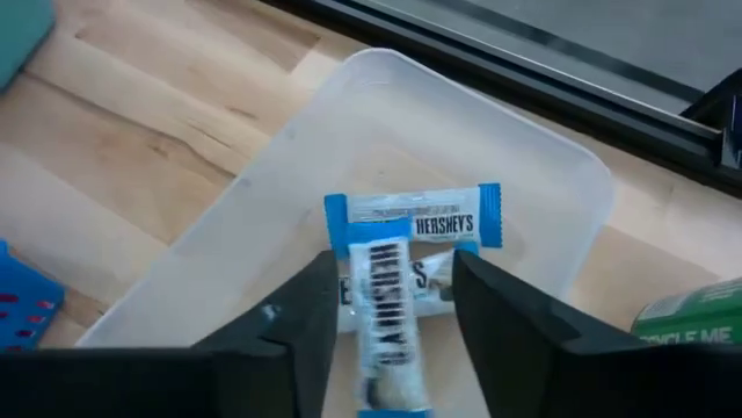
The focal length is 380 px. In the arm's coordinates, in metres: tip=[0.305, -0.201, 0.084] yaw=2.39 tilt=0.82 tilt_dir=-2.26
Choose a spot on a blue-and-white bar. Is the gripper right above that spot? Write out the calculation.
Blue-and-white bar: at (386, 314)
Spot straight below the gripper: (402, 311)
Error right in the picture ~ -0.007 m
Error up in the picture ~ -0.001 m
Picture right, in the arm's axes = (cos(yaw), sin(yaw)) = (cos(2.39), sin(2.39)) = (-0.731, 0.683)
Picture up, in the arm's axes = (-sin(yaw), cos(yaw)) = (-0.683, -0.731)
Move = error right * picture right + error up * picture up = -0.007 * (-0.731, 0.683) + (-0.001) * (-0.683, -0.731) = (0.006, -0.004) m
Goal = tip + move = (0.305, -0.201) + (0.006, -0.004) = (0.311, -0.205) m
Distance to move = sqrt(0.006**2 + (-0.004)**2) = 0.007 m
Lined up (within 0.02 m)? 0.007 < 0.02, so yes
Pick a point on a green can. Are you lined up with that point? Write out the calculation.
Green can: at (696, 316)
Spot straight below the gripper: (402, 311)
Error right in the picture ~ 0.110 m
Error up in the picture ~ -0.007 m
Picture right, in the arm's axes = (cos(yaw), sin(yaw)) = (cos(2.39), sin(2.39)) = (-0.731, 0.683)
Picture up, in the arm's axes = (-sin(yaw), cos(yaw)) = (-0.683, -0.731)
Move = error right * picture right + error up * picture up = 0.110 * (-0.731, 0.683) + (-0.007) * (-0.683, -0.731) = (-0.076, 0.080) m
Goal = tip + move = (0.305, -0.201) + (-0.076, 0.080) = (0.229, -0.121) m
Distance to move = sqrt((-0.076)**2 + 0.080**2) = 0.110 m
Lined up (within 0.02 m)? 0.110 >= 0.02, so no
